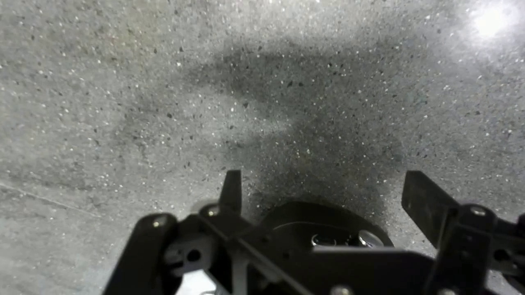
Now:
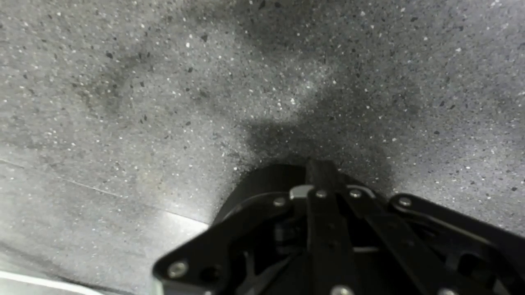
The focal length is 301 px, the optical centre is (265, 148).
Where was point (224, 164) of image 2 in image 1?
[249, 202]
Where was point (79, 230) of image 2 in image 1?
[103, 269]
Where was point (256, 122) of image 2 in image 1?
[279, 167]
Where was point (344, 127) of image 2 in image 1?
[347, 171]
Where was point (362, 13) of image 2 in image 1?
[359, 91]
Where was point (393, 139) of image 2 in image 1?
[384, 180]
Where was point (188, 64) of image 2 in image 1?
[230, 123]
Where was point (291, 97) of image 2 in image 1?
[307, 148]
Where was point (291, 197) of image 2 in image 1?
on the gripper
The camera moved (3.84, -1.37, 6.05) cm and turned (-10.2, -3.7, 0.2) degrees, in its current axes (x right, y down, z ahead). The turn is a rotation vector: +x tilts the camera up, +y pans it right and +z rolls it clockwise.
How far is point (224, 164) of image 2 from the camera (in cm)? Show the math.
In image 1: (249, 202)
Lens distortion: small
Without the rotation = (249, 202) rotated by (10.2, 3.7, -0.2) degrees = (269, 148)
Disparity in x = 269 − 224 = 45 px
Pixels from centre = 269 − 265 = 4 px
Depth = (focal length × move right − pixels from centre × move ahead) / disparity = (301 × 3.84 − 4 × 6.05) / 45 = (1155.84 − 24.2) / 45 = 1131.64 / 45 = 25.1 cm
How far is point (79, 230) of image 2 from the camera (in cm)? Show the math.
In image 1: (103, 269)
Lens distortion: small
Without the rotation = (103, 269) rotated by (10.2, 3.7, -0.2) degrees = (135, 208)
Disparity in x = 135 − 79 = 56 px
Pixels from centre = 135 − 265 = -130 px
Depth = (focal length × move right − pixels from centre × move ahead) / disparity = (301 × 3.84 − (-130) × 6.05) / 56 = (1155.84 − (-786.5)) / 56 = 1942.34 / 56 = 34.7 cm
